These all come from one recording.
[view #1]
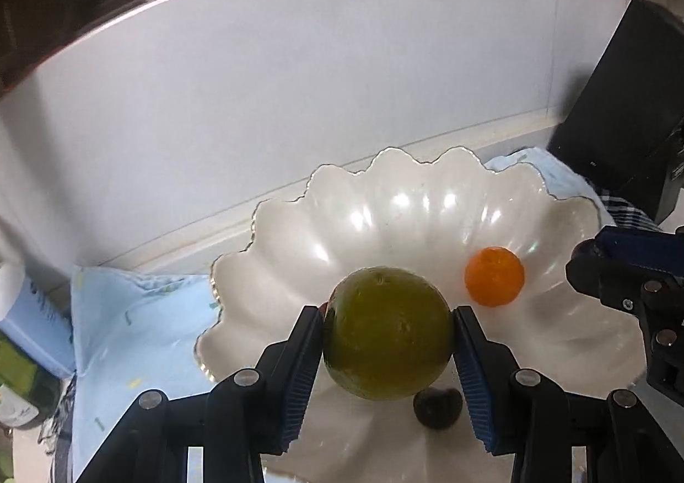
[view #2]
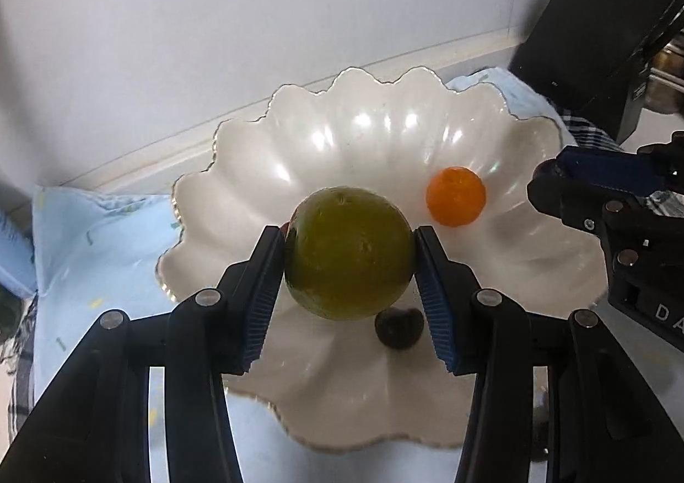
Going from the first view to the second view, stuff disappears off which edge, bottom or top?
top
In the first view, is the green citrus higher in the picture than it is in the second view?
no
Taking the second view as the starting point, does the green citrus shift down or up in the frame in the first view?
down
